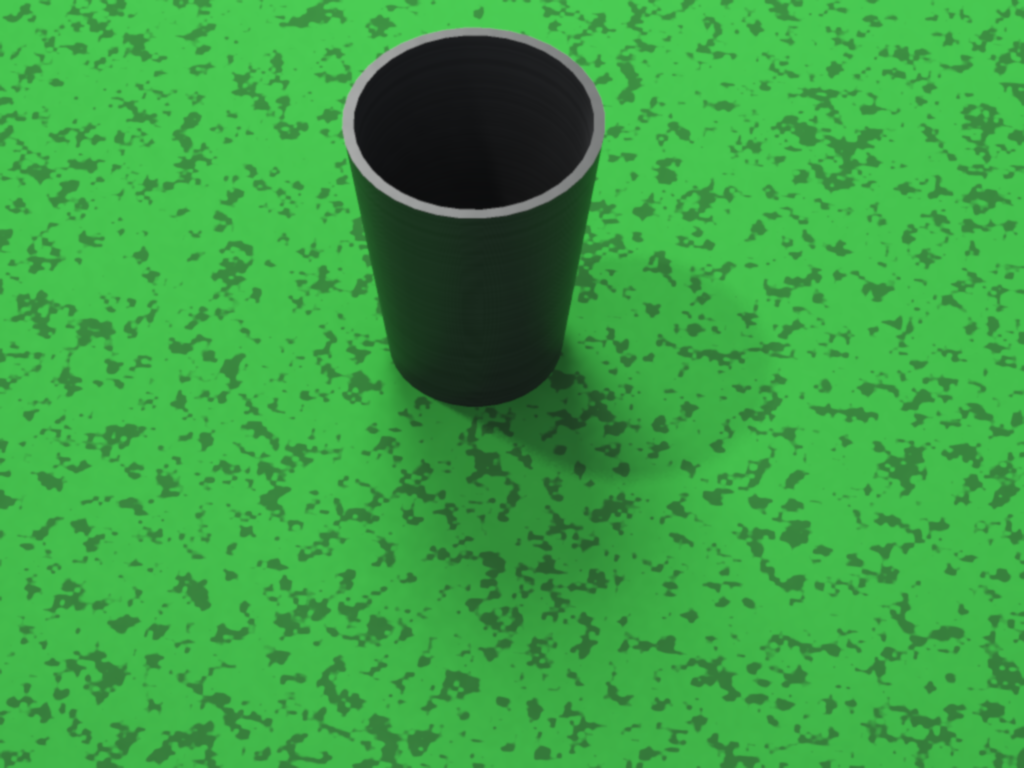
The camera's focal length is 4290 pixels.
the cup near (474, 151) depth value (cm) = 120
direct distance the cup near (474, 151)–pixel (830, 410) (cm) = 12
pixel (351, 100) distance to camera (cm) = 116
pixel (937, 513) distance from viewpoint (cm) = 118
